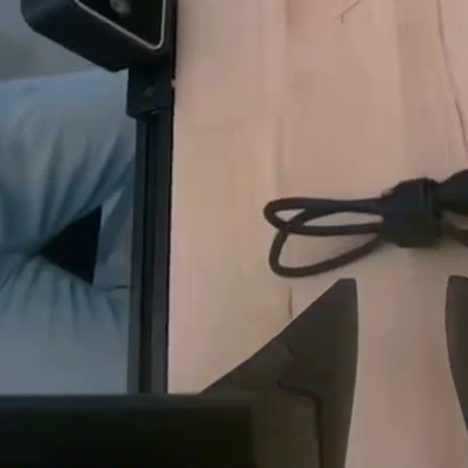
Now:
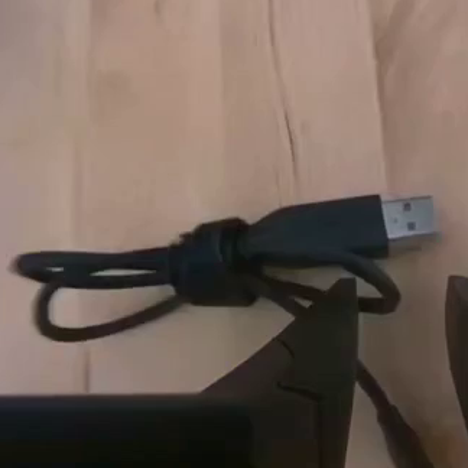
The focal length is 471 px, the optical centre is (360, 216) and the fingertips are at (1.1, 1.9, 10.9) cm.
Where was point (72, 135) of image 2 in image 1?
[273, 120]
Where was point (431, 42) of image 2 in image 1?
out of view
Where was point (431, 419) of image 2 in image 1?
out of view
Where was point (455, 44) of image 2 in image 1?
out of view
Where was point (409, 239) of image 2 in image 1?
out of view
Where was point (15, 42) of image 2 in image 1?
[224, 49]
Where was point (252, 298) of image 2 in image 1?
[439, 242]
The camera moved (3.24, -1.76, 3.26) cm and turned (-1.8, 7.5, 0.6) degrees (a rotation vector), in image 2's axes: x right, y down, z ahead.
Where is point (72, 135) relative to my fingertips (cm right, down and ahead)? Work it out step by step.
Match in image 1: (273, 120)
Lens distortion: small
Corrected for the turn = (273, 120) rotated by (1.8, -7.5, -0.6) degrees = (205, 102)
Disparity in x = 205 - 72 = 133 px
Pixels from centre = 205 - 360 = -155 px
Depth = (focal length × move right - pixels from centre × move ahead) / disparity = (471 × 3.24 - (-155) × 3.26) / 133 = (1526.04 - (-505.3)) / 133 = 2031.34 / 133 = 15.3 cm
Right of the camera = (x - centre x) × depth / focal length = (72 - 360) × 15.3 / 471 = -9.4 cm
Down from the camera = (y - centre y) × depth / focal length = (135 - 216) × 15.3 / 471 = -2.6 cm
Offset = (right, down, depth) - fingertips = (-9.4, -2.6, 15.3) - (1.1, 1.9, 10.9) = (-10.5, -4.5, 4.4) cm
Between the fingers? no
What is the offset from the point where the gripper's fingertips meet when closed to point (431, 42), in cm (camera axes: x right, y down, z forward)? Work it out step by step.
Match in image 1: out of view, so can't triangulate
Depth by eye ≈ 12.7 cm
Right of the camera = (x - centre x) × depth / focal length = (431 - 360) × 12.7 / 471 = 1.9 cm
Down from the camera = (y - centre y) × depth / focal length = (42 - 216) × 12.7 / 471 = -4.7 cm
Offset = (right, down, depth) - fingertips = (1.9, -4.7, 12.7) - (1.1, 1.9, 10.9) = (0.8, -6.6, 1.8) cm
Between the fingers? no
